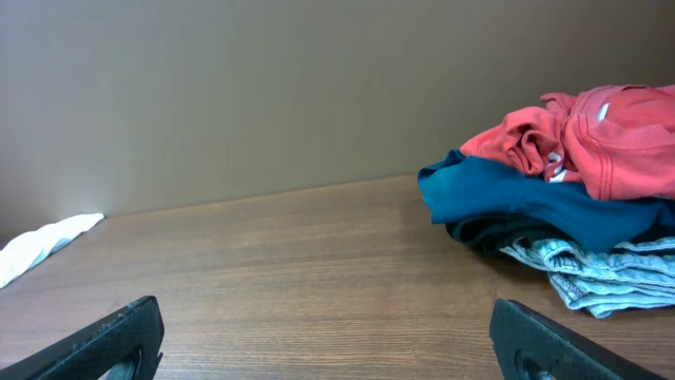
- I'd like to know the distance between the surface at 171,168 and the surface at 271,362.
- ~49.9 centimetres
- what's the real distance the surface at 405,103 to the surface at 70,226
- ~75.8 centimetres
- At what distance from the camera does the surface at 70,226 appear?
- ~74.9 centimetres
